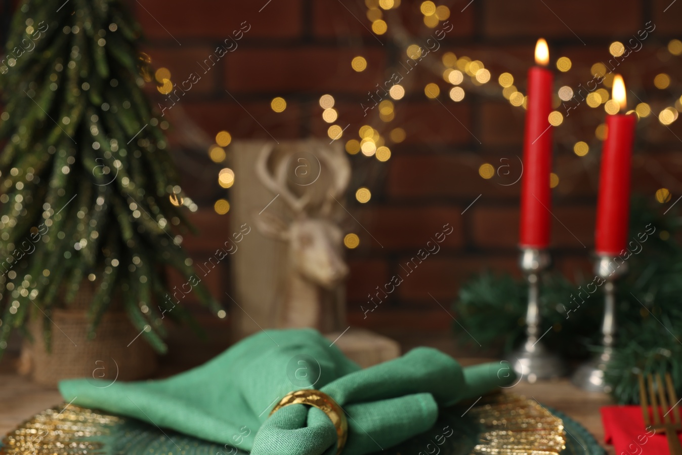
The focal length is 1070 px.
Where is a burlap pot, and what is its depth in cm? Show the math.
Pixel: (83, 352)
Edges: (24, 345), (153, 349)
Size in pixels = √((153 - 24)² + (349 - 345)²) = 129 px
Real size ≈ 10.6 cm
Distance from the camera = focal length × real size / size in pixels = 1070 × 10.6 / 129 = 87.9 cm
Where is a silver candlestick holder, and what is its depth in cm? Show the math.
Pixel: (532, 348)
Edges: (534, 248), (535, 380)
Size in pixels = √((535 - 534)² + (380 - 248)²) = 132 px
Real size ≈ 11.3 cm
Distance from the camera = focal length × real size / size in pixels = 1070 × 11.3 / 132 = 91.6 cm
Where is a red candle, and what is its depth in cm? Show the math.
Pixel: (538, 155)
Edges: (534, 247), (541, 40)
Size in pixels = √((541 - 534)² + (247 - 40)²) = 207 px
Real size ≈ 17.1 cm
Distance from the camera = focal length × real size / size in pixels = 1070 × 17.1 / 207 = 88.4 cm
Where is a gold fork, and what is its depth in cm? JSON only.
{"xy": [672, 437], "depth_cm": 71.9}
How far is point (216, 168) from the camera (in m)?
1.126
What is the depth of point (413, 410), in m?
0.699
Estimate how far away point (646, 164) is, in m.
1.134
